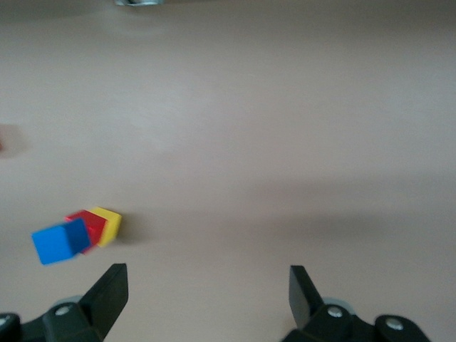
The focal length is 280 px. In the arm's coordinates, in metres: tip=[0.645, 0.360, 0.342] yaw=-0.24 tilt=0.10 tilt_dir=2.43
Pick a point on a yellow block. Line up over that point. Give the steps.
Yellow block: at (112, 219)
Spot straight below the gripper: (238, 190)
Offset right in the image: about -0.229 m
Offset up in the image: about -0.047 m
Image right, in the arm's axes = (cos(yaw), sin(yaw)) = (cos(-0.24), sin(-0.24)) = (0.971, -0.238)
Image up, in the arm's axes = (-sin(yaw), cos(yaw)) = (0.238, 0.971)
Move = offset right * image right + offset up * image up = -0.229 * (0.971, -0.238) + (-0.047) * (0.238, 0.971) = (-0.234, 0.009) m
New position = tip + move = (0.645, 0.360) + (-0.234, 0.009) = (0.411, 0.369) m
Length of the move = sqrt((-0.234)^2 + 0.009^2) = 0.234 m
Already lined up (within 0.02 m)? 0.234 >= 0.02, so no
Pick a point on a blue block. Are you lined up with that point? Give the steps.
Blue block: at (59, 242)
Spot straight below the gripper: (238, 190)
Offset right in the image: about -0.241 m
Offset up in the image: about -0.049 m
Image right, in the arm's axes = (cos(yaw), sin(yaw)) = (cos(-0.24), sin(-0.24)) = (0.971, -0.238)
Image up, in the arm's axes = (-sin(yaw), cos(yaw)) = (0.238, 0.971)
Move = offset right * image right + offset up * image up = -0.241 * (0.971, -0.238) + (-0.049) * (0.238, 0.971) = (-0.246, 0.010) m
New position = tip + move = (0.645, 0.360) + (-0.246, 0.010) = (0.399, 0.370) m
Length of the move = sqrt((-0.246)^2 + 0.010^2) = 0.246 m
Lined up (within 0.02 m)? 0.246 >= 0.02, so no
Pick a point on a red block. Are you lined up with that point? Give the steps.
Red block: at (94, 222)
Spot straight below the gripper: (238, 190)
Offset right in the image: about -0.241 m
Offset up in the image: about -0.042 m
Image right, in the arm's axes = (cos(yaw), sin(yaw)) = (cos(-0.24), sin(-0.24)) = (0.971, -0.238)
Image up, in the arm's axes = (-sin(yaw), cos(yaw)) = (0.238, 0.971)
Move = offset right * image right + offset up * image up = -0.241 * (0.971, -0.238) + (-0.042) * (0.238, 0.971) = (-0.244, 0.017) m
New position = tip + move = (0.645, 0.360) + (-0.244, 0.017) = (0.401, 0.377) m
Length of the move = sqrt((-0.244)^2 + 0.017^2) = 0.245 m
Lined up (within 0.02 m)? 0.245 >= 0.02, so no
